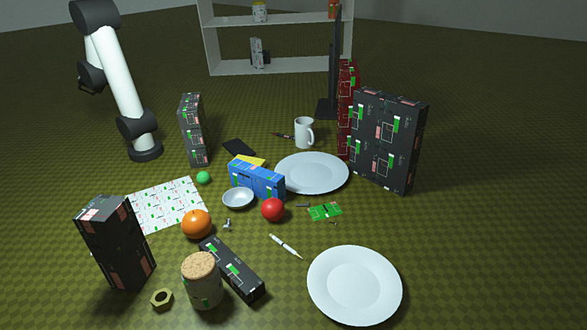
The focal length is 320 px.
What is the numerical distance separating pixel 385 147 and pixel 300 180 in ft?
0.91

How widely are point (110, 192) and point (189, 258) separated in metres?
0.52

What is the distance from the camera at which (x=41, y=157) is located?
1191 millimetres

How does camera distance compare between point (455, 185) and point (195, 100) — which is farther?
point (195, 100)

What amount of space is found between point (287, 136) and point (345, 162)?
0.879 feet

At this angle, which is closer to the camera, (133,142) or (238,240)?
(238,240)

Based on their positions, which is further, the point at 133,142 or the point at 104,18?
the point at 133,142

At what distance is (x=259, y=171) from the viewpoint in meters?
0.90

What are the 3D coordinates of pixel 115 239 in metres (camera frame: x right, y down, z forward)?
(-0.337, 0.141, 0.601)

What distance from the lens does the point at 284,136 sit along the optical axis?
122.5 centimetres

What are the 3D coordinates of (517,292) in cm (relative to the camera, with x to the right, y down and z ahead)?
(45.5, 25.9, 65.0)

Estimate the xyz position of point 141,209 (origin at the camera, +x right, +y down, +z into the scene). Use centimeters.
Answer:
(-43.9, 12.8, 91.6)

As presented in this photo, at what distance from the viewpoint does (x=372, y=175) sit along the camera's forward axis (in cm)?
96.4

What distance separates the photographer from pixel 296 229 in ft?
2.70

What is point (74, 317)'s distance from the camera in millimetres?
644

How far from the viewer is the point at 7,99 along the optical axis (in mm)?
1739

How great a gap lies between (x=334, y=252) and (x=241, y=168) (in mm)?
361

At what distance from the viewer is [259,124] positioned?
1339 mm

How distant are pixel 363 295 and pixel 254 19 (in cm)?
161.2

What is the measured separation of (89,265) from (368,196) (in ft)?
2.42

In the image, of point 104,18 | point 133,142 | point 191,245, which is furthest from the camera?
point 133,142

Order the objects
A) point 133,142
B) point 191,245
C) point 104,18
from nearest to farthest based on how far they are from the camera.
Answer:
1. point 191,245
2. point 104,18
3. point 133,142

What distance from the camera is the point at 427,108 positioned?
2.589 feet
